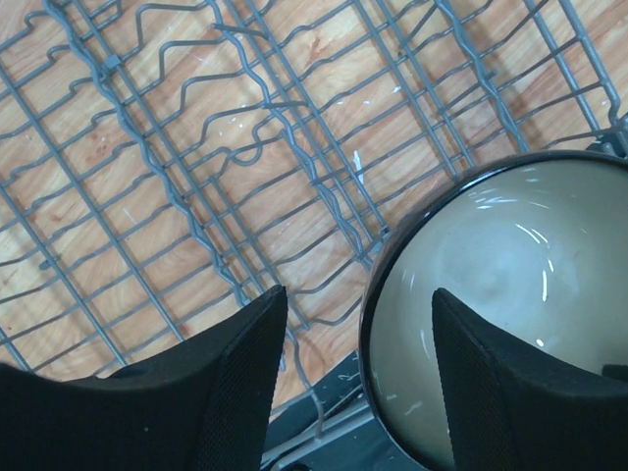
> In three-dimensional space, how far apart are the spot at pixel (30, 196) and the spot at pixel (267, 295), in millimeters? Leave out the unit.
342
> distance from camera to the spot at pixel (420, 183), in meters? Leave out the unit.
0.339
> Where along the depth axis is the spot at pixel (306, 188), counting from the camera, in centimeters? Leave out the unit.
35.1
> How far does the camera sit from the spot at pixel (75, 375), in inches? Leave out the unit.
15.9
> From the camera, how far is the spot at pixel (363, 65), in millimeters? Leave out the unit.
332
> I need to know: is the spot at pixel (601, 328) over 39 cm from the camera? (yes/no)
No.
